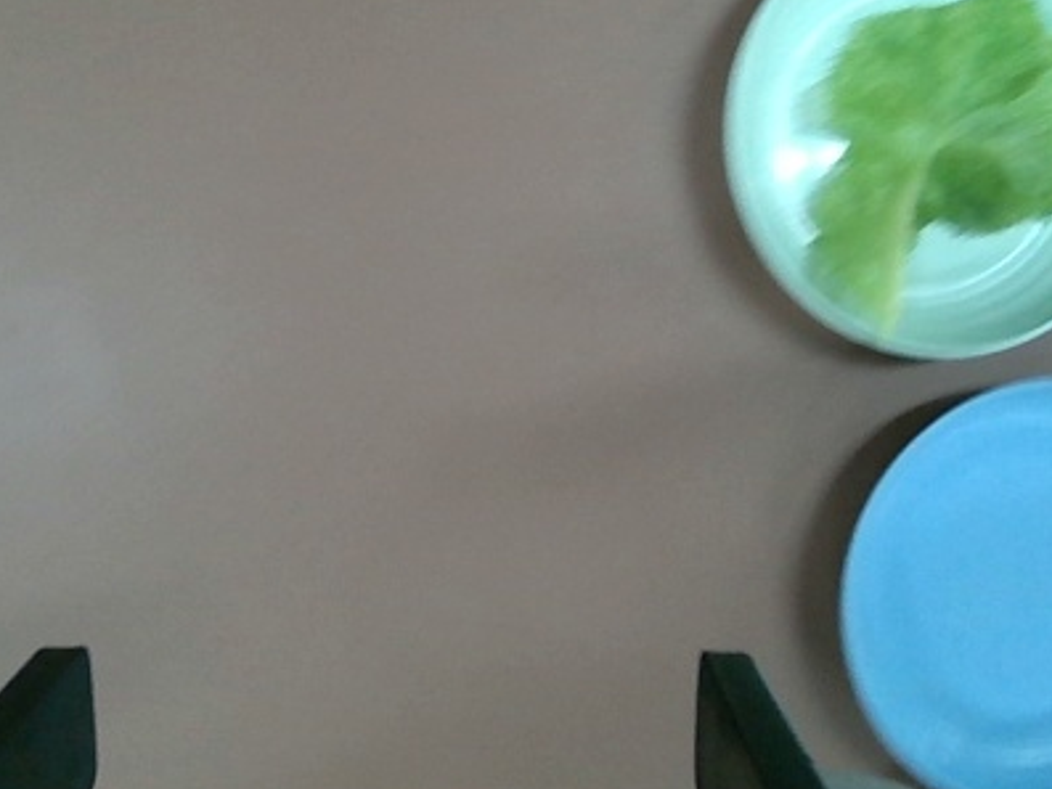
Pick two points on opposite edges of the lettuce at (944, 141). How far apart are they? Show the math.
Actual size ≈ 11.4 cm
Endpoints: (867, 20), (1002, 232)
Size in the image = √((1002 - 867)² + (232 - 20)²) = 251 px
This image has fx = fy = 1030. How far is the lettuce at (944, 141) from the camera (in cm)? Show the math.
Depth = focal length × actual size / size in the image = 1030 × 11.4 / 251 = 46.8 cm
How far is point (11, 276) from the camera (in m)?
0.45
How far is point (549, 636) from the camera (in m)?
0.46
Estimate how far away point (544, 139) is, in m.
0.46
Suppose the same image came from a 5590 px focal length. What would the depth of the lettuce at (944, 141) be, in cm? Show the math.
Depth = focal length × actual size / size in the image = 5590 × 11.4 / 251 = 253.9 cm
